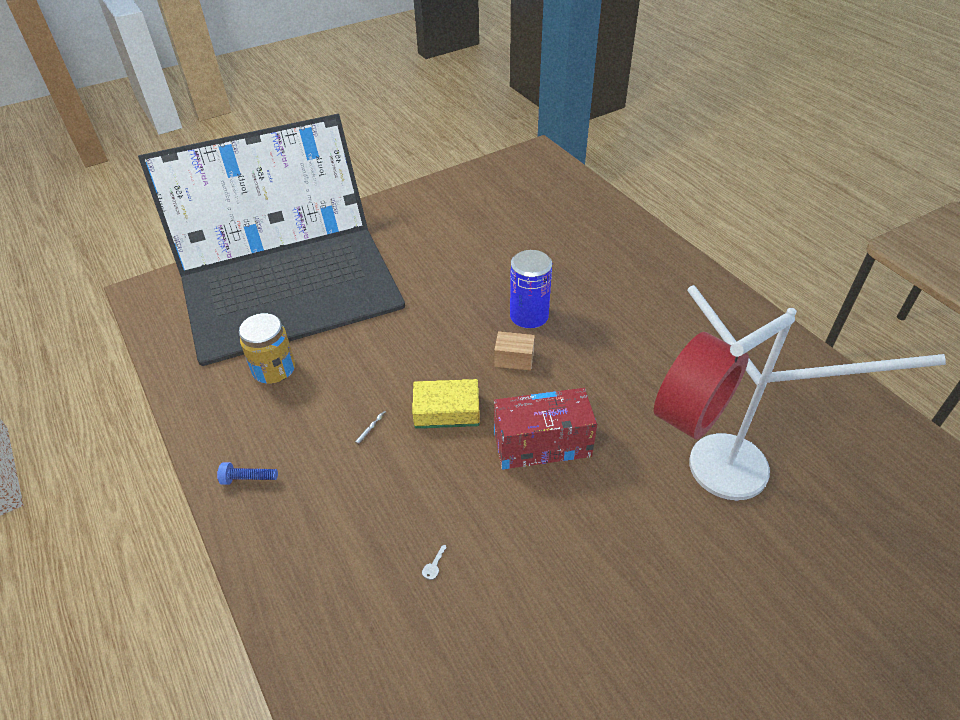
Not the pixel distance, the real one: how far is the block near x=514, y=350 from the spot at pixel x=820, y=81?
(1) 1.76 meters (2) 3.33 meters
2
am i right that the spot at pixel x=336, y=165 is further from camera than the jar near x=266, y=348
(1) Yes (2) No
1
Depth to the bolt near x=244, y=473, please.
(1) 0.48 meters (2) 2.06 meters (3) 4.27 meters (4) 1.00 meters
4
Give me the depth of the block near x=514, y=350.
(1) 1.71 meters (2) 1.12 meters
2
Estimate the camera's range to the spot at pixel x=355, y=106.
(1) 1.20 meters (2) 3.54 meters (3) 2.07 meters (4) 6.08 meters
2
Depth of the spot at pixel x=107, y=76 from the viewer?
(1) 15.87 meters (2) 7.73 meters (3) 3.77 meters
3
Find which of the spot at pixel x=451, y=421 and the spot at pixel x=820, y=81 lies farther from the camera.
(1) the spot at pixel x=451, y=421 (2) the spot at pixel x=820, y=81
2
